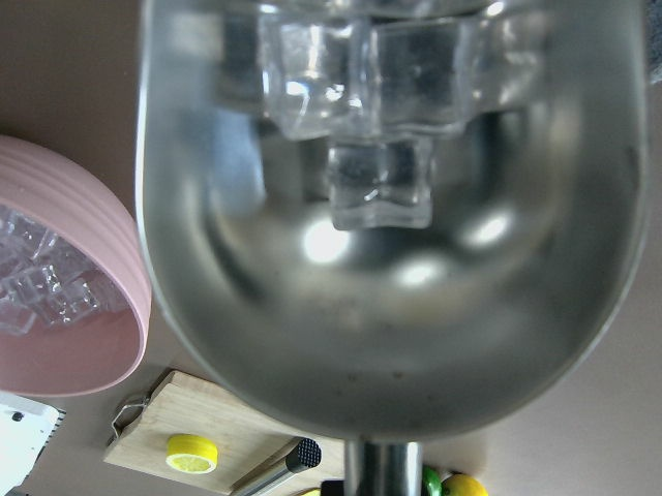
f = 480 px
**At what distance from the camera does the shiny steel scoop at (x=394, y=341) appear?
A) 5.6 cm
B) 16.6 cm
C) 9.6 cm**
C) 9.6 cm

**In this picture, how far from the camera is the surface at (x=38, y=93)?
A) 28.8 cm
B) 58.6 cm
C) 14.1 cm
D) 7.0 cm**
A) 28.8 cm

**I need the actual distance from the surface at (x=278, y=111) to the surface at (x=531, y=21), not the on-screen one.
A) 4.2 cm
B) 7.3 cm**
B) 7.3 cm

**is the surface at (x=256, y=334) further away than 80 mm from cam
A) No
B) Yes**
B) Yes

